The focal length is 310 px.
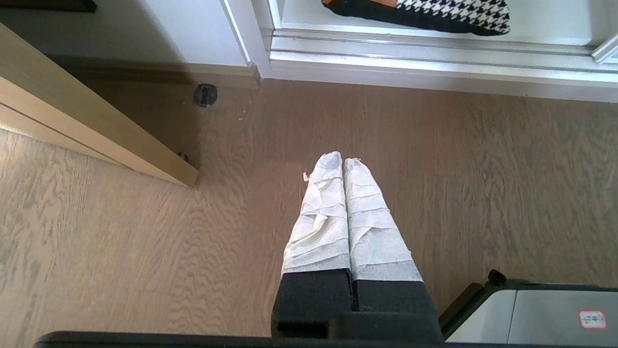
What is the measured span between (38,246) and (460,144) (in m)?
1.036

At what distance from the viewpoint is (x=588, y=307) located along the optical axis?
1.357ft

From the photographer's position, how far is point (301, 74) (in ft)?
2.638

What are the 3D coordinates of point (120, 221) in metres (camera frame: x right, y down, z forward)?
(-0.450, 0.105, 0.746)

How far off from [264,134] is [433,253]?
48.2cm

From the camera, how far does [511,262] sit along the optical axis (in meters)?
0.680

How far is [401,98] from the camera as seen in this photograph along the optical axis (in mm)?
796

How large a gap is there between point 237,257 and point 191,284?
11.8 cm

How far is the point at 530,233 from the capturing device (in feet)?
2.276

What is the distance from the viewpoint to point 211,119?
0.804 meters

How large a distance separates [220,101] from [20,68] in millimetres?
515

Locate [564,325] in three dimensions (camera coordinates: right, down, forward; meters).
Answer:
(0.337, 0.196, 0.412)

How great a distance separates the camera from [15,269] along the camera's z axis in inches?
28.76

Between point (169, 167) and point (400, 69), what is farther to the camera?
point (400, 69)

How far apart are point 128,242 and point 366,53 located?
720 mm

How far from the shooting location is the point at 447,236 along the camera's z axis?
701 mm

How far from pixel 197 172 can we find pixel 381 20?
0.553 metres

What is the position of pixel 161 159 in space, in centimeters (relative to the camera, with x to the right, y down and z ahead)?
(-27.2, -3.3, 58.1)

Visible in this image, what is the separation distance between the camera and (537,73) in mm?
711

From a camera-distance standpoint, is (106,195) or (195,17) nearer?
(195,17)
